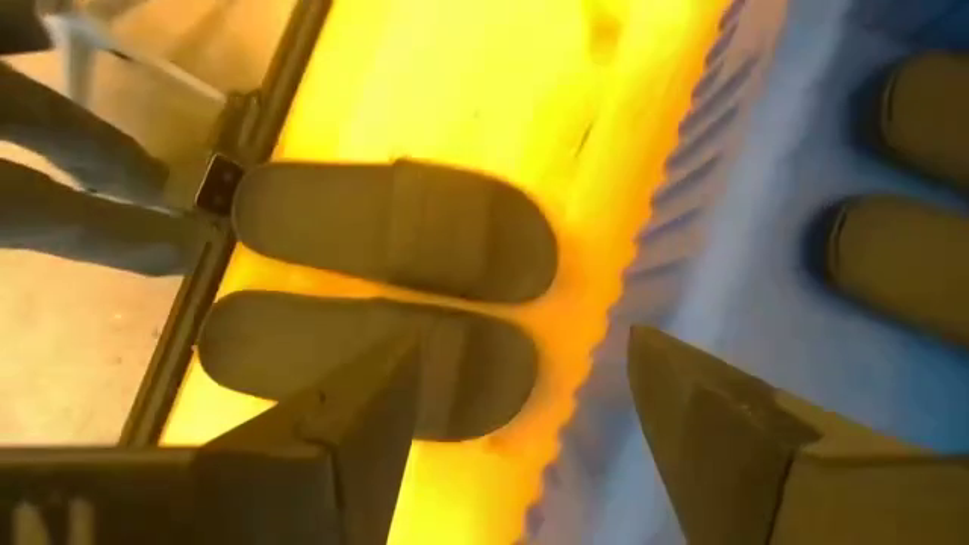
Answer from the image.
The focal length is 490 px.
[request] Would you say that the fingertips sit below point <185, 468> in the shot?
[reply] No.
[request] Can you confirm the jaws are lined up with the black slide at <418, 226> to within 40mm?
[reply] No.
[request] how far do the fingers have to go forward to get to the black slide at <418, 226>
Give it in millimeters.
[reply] 250
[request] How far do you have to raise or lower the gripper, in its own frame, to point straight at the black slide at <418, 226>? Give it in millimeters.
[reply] down by 40
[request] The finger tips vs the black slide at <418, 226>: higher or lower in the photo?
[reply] Lower.
